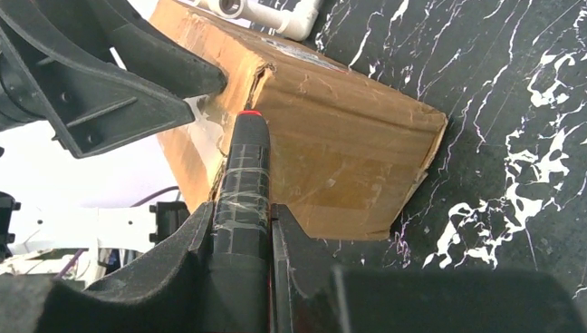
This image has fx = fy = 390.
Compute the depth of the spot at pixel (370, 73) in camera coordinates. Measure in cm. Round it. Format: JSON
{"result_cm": 46}
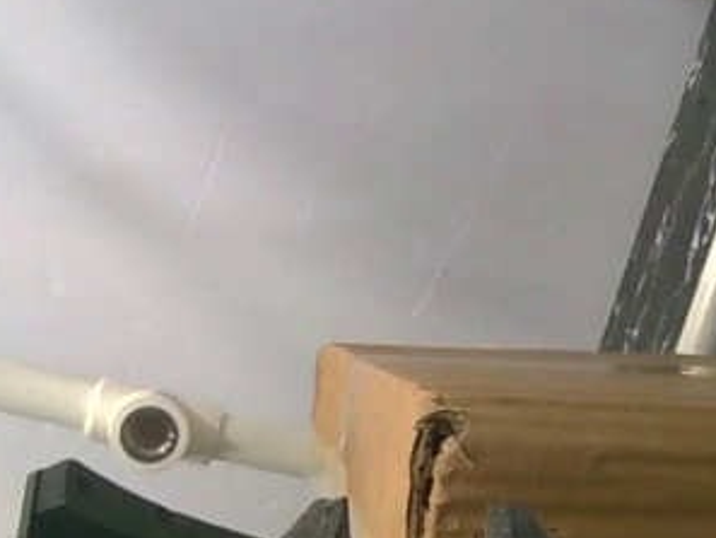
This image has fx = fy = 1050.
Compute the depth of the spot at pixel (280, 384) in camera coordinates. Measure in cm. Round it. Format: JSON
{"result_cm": 84}
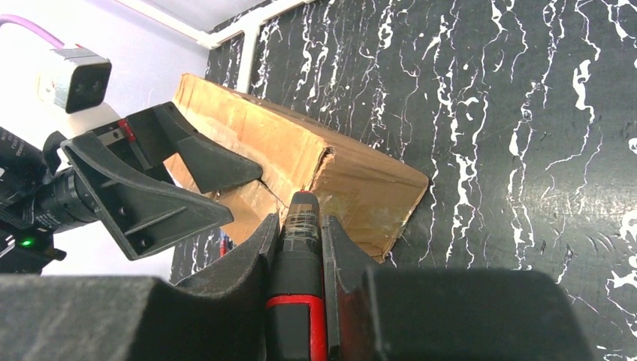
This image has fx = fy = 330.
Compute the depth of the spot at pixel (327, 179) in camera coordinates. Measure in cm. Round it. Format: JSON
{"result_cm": 27}
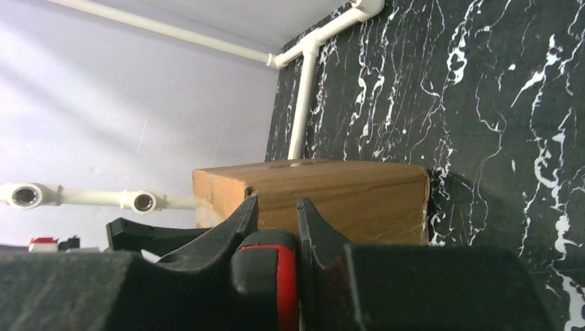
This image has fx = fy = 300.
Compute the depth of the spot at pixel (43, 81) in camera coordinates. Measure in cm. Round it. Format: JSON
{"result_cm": 66}
